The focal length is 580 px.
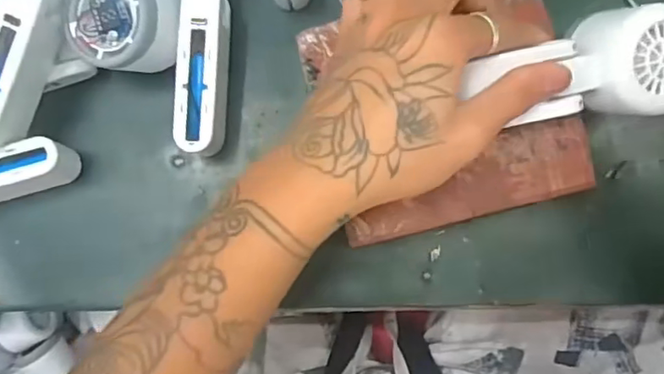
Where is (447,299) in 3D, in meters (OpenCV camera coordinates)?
(0.071, 0.069, 0.364)

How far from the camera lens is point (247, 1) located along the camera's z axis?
375 mm

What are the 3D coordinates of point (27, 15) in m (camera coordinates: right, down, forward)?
(-0.165, -0.093, 0.309)

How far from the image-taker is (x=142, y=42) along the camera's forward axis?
0.326m

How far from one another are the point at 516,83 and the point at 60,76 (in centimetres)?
27.2

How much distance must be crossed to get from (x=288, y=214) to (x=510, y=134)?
0.144 m

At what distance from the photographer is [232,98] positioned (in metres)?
0.374

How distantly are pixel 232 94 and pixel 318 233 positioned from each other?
0.476ft

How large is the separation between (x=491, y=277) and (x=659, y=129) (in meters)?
0.144

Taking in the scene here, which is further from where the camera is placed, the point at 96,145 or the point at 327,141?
the point at 96,145

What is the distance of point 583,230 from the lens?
14.41 inches

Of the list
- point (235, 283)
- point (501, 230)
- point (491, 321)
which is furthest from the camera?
point (491, 321)

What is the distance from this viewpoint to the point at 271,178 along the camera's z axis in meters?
0.270

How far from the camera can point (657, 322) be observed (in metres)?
0.517

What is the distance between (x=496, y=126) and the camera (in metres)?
0.280

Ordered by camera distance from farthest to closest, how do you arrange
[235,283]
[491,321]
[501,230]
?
[491,321] > [501,230] > [235,283]

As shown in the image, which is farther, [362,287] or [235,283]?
[362,287]

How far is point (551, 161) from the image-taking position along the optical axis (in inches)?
12.94

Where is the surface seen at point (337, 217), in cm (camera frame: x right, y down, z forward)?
(0.3, 1.4, 26.9)

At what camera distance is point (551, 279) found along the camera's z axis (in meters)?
0.363

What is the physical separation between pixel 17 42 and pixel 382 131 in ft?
0.676

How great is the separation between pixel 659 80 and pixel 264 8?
234mm

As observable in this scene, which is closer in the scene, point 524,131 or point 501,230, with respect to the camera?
point 524,131
